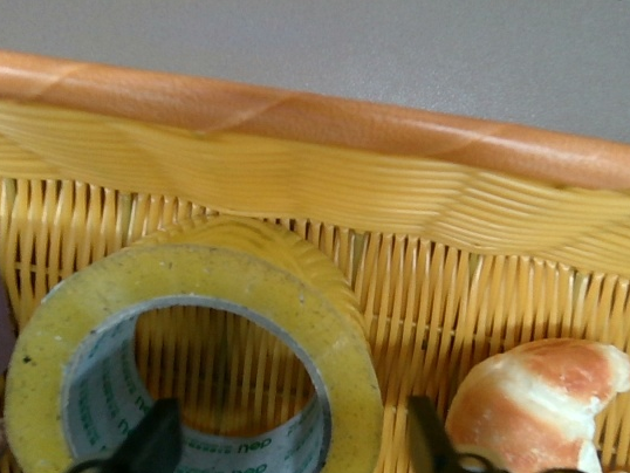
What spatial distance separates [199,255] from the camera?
0.399 ft

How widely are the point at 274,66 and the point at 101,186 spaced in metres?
0.077

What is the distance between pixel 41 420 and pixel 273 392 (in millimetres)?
82

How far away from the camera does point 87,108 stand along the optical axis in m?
0.101

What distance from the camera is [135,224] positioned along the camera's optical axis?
17.0 centimetres

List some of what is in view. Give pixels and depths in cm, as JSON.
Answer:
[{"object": "tape", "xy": [189, 301], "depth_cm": 12.5}, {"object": "croissant", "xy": [540, 399], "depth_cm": 14.1}]

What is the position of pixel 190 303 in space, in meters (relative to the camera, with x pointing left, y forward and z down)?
(0.034, 0.125, 0.019)

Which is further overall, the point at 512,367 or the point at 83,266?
the point at 83,266

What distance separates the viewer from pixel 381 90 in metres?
0.166

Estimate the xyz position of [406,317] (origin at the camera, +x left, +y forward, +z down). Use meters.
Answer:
(-0.036, 0.174, 0.031)

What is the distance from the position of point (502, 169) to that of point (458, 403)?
0.301 feet

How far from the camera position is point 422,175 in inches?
4.47

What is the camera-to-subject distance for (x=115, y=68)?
0.329 ft

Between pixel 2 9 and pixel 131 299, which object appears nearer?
pixel 131 299

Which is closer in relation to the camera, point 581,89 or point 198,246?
point 198,246

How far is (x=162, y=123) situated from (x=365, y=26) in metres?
0.094

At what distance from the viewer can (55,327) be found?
0.416ft

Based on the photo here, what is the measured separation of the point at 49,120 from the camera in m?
0.108
